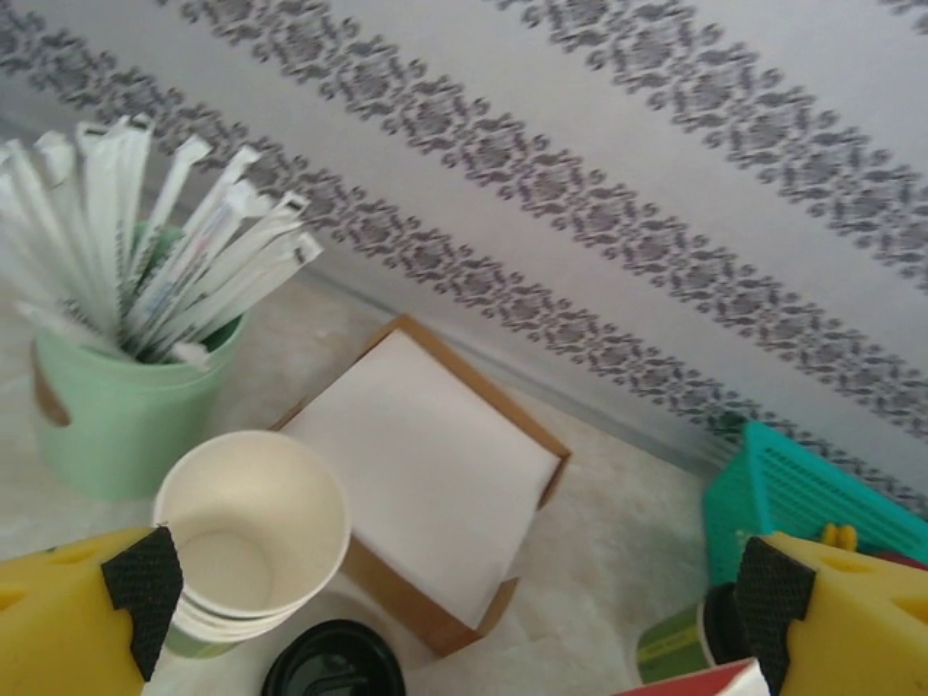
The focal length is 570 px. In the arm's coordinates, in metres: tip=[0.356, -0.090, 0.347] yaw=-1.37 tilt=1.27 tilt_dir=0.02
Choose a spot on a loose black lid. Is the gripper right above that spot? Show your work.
Loose black lid: pixel (334, 667)
Where the gripper would land: below the picture
Error right in the picture ≈ 0.087 m
Error up in the picture ≈ 0.066 m
Picture right, in the arm's axes = (cos(yaw), sin(yaw)) = (cos(-1.37), sin(-1.37)) = (0.199, -0.980)
Picture up, in the arm's axes = (-sin(yaw), cos(yaw)) = (0.980, 0.199)
Move = error right × picture right + error up × picture up = 0.087 × (0.199, -0.980) + 0.066 × (0.980, 0.199) = (0.082, -0.072) m
Target = tip + move = (0.356, -0.090) + (0.082, -0.072) = (0.438, -0.162) m
Distance to move = √(0.082² + (-0.072)²) = 0.109 m
Lined up (within 0.02 m)? 0.109 ≥ 0.02, so no
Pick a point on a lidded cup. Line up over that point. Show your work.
Lidded cup: pixel (679, 640)
Where the gripper would land: below the picture
Error right in the picture ≈ 0.343 m
Error up in the picture ≈ 0.107 m
Picture right, in the arm's axes = (cos(yaw), sin(yaw)) = (cos(-1.37), sin(-1.37)) = (0.199, -0.980)
Picture up, in the arm's axes = (-sin(yaw), cos(yaw)) = (0.980, 0.199)
Move = error right × picture right + error up × picture up = 0.343 × (0.199, -0.980) + 0.107 × (0.980, 0.199) = (0.173, -0.315) m
Target = tip + move = (0.356, -0.090) + (0.173, -0.315) = (0.529, -0.405) m
Distance to move = √(0.173² + (-0.315)²) = 0.359 m
Lined up before moving (within 0.02 m)? 0.359 ≥ 0.02, so no
